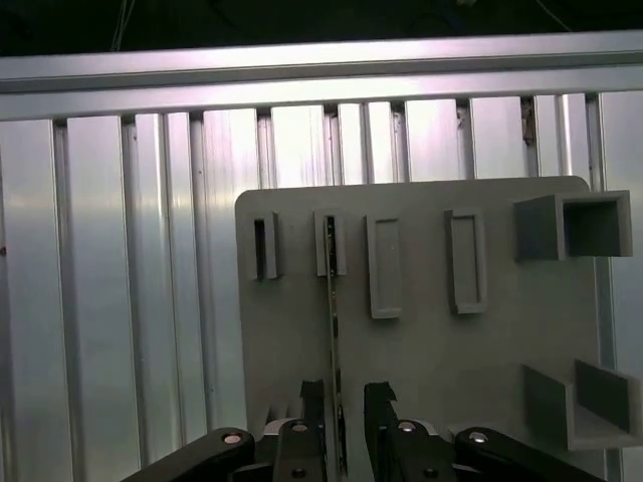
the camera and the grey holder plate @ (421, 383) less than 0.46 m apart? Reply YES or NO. YES
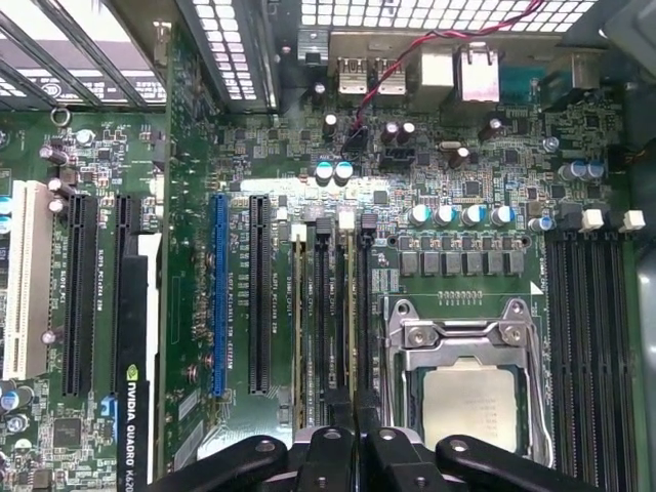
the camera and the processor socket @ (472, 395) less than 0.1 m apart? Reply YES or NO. NO
